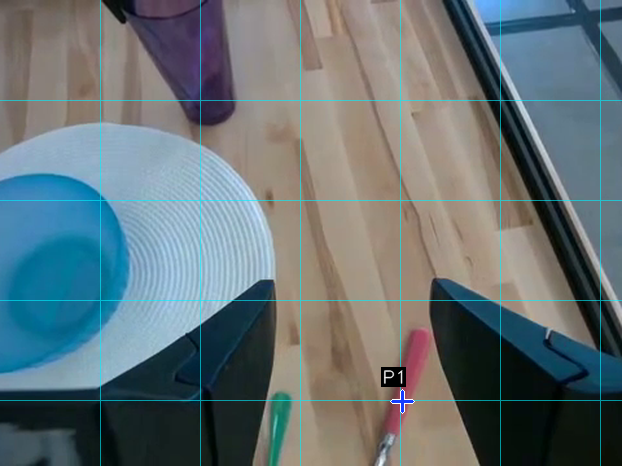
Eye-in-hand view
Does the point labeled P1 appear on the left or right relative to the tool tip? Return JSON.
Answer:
{"result": "right"}
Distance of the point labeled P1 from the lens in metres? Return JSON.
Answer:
{"result_m": 0.368}
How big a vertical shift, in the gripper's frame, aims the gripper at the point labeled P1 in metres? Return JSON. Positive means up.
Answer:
{"up_m": -0.214}
